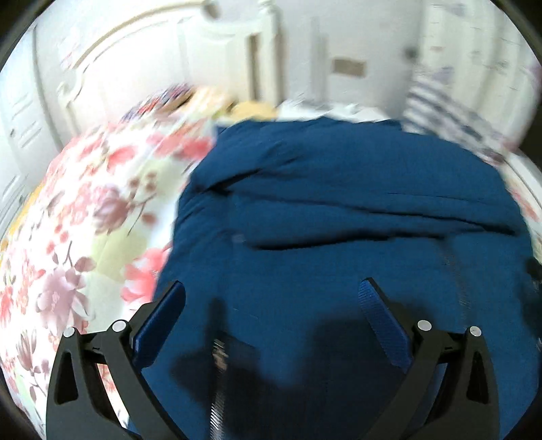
**Question:** If I'm looking through this camera, how far away is pixel (230, 370)?
**Answer:** Around 4.0 inches.

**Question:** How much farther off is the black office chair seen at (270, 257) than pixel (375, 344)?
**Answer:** Not in this picture.

**Question:** Pixel (143, 338) vs the white headboard seen at (142, 68), which is nearer the lens?
**Answer:** Pixel (143, 338).

